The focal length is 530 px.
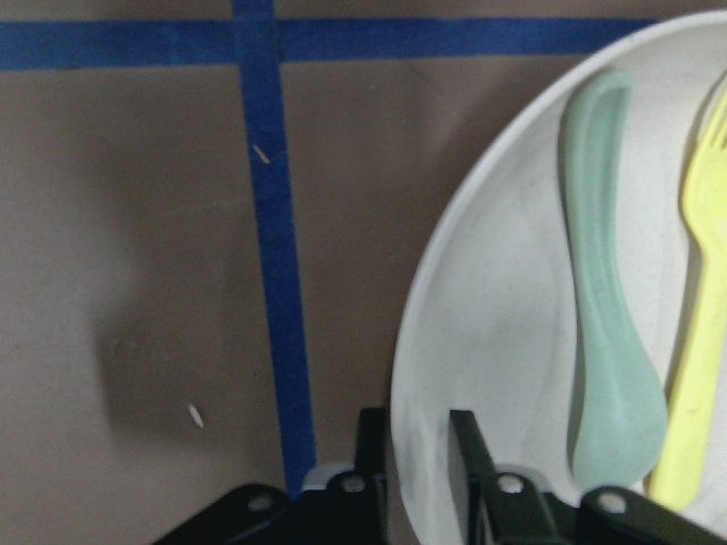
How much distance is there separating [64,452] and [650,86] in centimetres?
20.2

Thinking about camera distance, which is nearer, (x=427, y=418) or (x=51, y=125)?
(x=51, y=125)

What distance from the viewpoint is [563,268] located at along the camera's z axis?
0.570 feet

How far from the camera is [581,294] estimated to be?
0.576ft

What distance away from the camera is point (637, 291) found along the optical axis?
185 millimetres

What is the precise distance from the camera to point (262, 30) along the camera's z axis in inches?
5.29

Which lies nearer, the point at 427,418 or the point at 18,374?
the point at 18,374

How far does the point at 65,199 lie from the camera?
0.427 ft

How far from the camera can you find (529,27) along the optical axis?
0.156 metres

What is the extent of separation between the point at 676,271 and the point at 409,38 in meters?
0.123

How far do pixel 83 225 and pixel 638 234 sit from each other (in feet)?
0.554

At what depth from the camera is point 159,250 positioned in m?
0.140

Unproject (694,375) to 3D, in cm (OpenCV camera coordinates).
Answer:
(11.8, 3.8, 19.4)

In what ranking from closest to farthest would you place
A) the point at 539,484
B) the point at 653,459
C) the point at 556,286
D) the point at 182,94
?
the point at 539,484 → the point at 182,94 → the point at 556,286 → the point at 653,459

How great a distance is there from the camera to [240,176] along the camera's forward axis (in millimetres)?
142

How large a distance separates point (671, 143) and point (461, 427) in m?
0.117

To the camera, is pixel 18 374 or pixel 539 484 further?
pixel 18 374

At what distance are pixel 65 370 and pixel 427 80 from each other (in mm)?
127

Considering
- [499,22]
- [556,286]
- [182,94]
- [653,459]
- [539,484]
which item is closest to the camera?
[539,484]

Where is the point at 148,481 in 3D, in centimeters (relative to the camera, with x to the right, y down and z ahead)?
(-6.6, 6.1, 15.5)

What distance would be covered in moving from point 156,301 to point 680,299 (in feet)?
0.576

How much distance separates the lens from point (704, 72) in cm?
16.6

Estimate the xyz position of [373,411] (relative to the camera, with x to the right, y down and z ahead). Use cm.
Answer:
(0.0, 3.7, 14.2)
